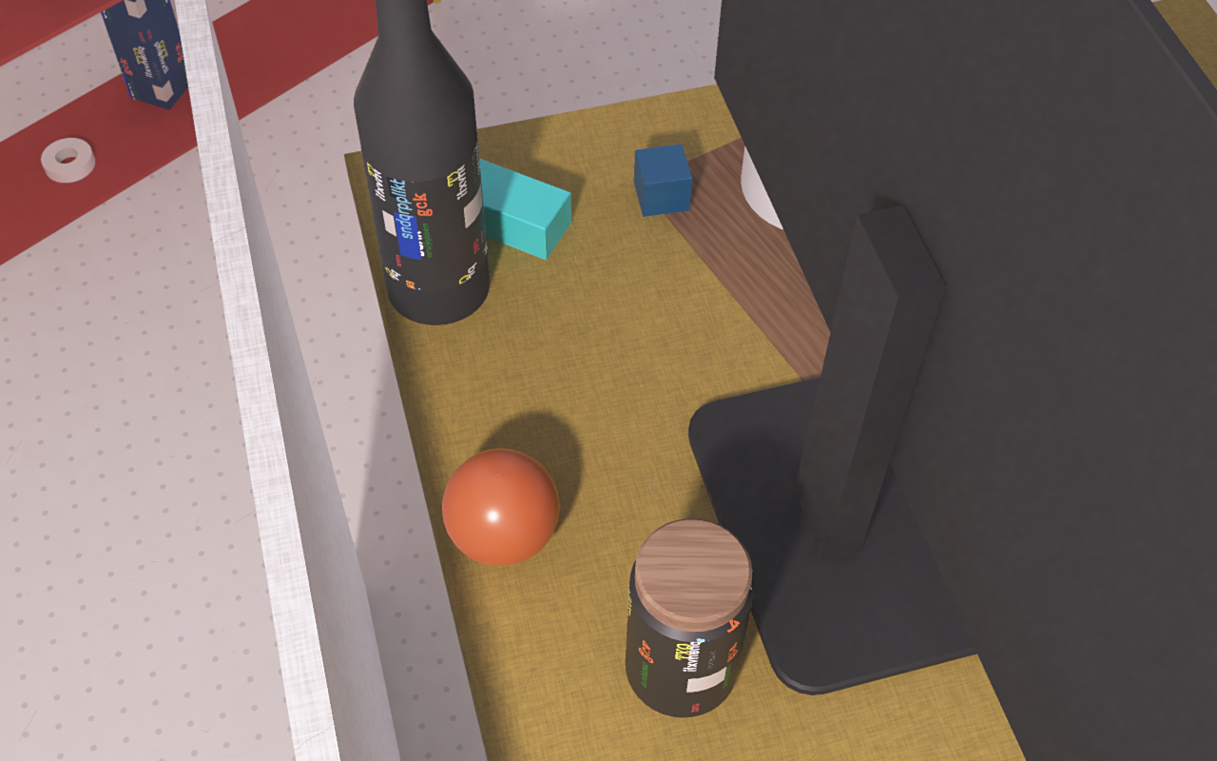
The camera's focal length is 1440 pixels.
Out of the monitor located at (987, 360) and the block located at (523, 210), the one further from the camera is the block.
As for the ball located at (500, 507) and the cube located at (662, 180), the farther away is the cube.
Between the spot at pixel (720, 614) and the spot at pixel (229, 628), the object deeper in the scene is the spot at pixel (229, 628).
